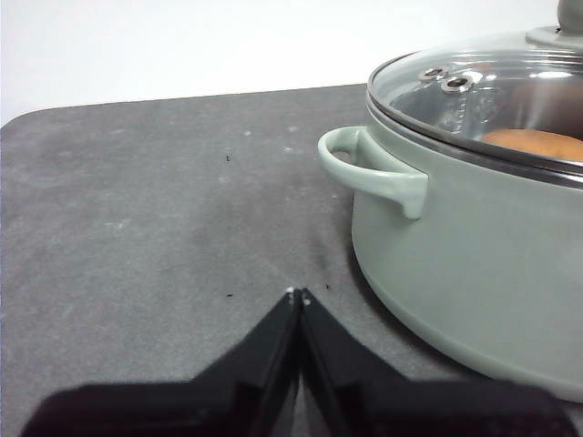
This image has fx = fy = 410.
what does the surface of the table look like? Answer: it's dark grey and mottled, with a few small dark specks and faint pale scuffs.
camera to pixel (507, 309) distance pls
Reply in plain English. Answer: Relative to the camera, pixel (507, 309) sits at a depth of 0.188 metres.
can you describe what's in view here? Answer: a pale green pot with a clear glass lid sits on the right side of a dark grey surface, and something orange-brown shows through the lid. the dark tips of a gripper poke in from the bottom, and the background behind the surface is plain white.
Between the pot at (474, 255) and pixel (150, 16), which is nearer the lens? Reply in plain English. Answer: Of pixel (150, 16) and the pot at (474, 255), the shallower in depth is the pot at (474, 255).
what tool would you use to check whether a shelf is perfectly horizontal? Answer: a spirit level
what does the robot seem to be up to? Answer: possibly reaching toward a covered pot
